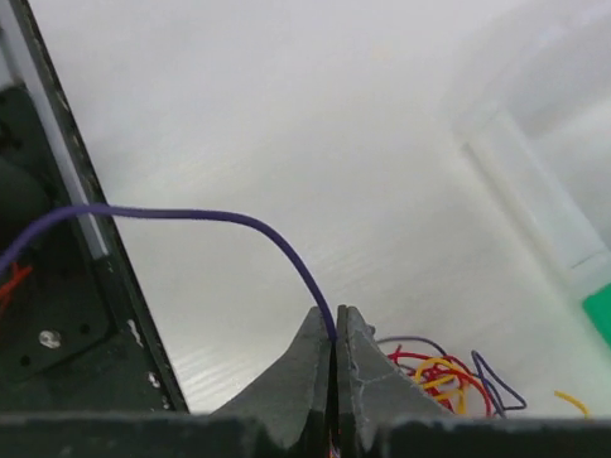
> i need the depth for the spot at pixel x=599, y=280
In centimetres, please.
I'd say 25.8 centimetres.
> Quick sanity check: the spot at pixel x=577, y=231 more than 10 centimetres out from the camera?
Yes
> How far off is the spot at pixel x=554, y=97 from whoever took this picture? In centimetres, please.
32.5 centimetres.
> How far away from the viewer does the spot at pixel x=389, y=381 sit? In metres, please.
Maybe 0.090 metres.
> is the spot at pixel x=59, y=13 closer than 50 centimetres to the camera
Yes
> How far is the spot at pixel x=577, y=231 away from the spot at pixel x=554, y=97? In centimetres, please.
10.2 centimetres
